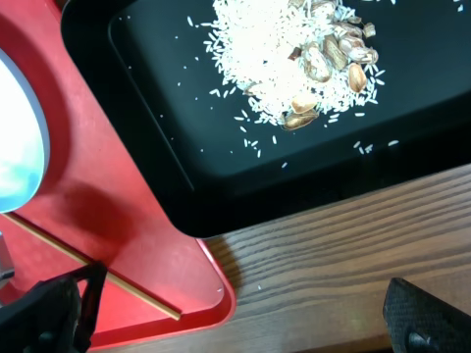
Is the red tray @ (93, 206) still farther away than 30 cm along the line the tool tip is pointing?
No
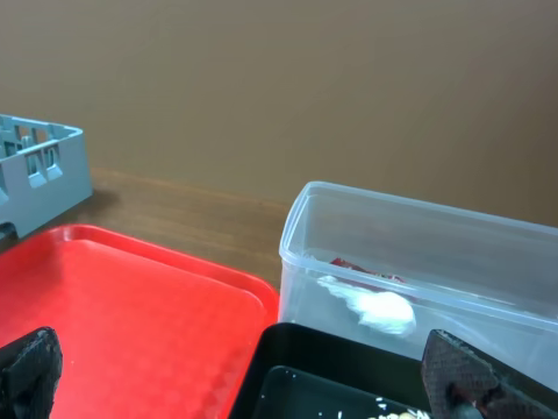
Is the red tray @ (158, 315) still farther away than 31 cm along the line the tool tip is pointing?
No
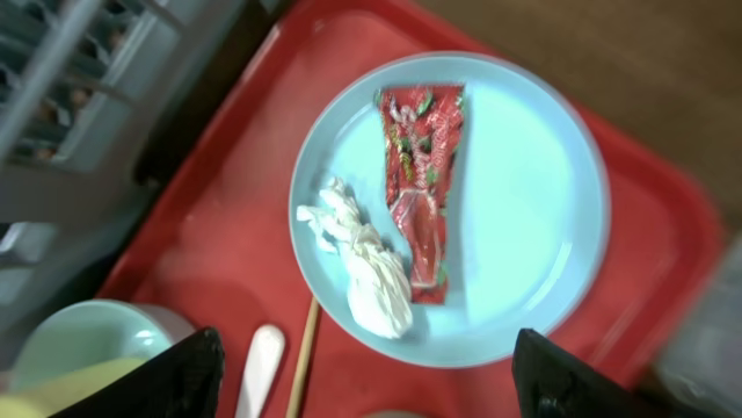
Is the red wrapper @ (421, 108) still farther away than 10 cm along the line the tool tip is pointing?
Yes
